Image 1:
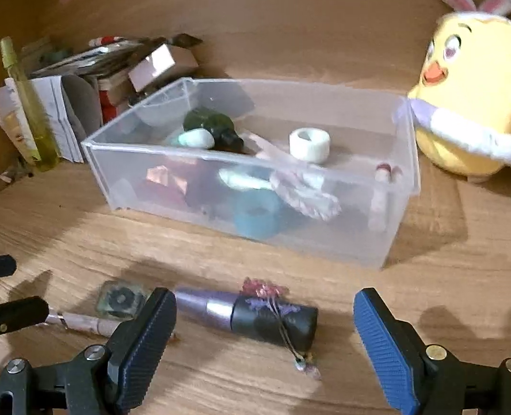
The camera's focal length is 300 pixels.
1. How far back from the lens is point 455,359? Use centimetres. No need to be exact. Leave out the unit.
6
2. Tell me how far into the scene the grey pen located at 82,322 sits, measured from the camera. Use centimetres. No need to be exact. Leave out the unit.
17
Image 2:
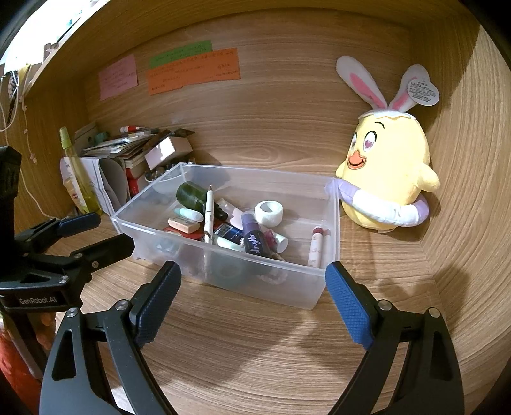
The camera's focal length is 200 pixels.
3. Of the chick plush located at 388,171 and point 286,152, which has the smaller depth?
chick plush located at 388,171
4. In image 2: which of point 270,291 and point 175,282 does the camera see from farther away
point 270,291
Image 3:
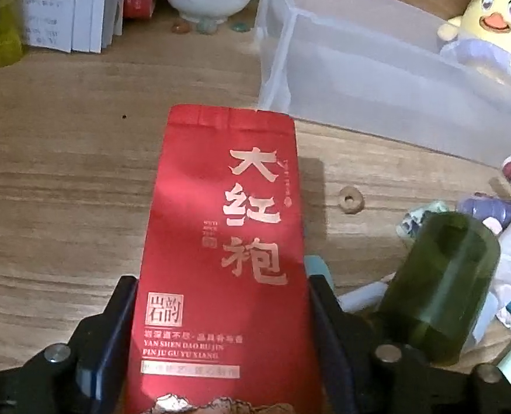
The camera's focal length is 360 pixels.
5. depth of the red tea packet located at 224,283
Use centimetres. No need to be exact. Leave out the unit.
11
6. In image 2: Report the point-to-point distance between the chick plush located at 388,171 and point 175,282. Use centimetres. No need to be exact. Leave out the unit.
24
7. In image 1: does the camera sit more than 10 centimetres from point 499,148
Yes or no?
Yes.
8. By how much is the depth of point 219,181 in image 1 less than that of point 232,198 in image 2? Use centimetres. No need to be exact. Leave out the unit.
13
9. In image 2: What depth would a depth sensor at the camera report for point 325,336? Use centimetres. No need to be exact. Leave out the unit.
15
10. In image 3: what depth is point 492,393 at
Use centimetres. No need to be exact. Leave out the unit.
6
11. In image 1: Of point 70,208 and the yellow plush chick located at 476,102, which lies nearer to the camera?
yellow plush chick located at 476,102
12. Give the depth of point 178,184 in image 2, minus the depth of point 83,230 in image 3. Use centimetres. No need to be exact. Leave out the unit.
18
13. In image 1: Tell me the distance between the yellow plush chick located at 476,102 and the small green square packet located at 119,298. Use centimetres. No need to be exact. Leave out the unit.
32
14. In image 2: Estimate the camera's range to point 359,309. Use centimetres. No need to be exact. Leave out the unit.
7
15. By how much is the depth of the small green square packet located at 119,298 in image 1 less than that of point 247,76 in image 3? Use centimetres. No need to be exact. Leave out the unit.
9
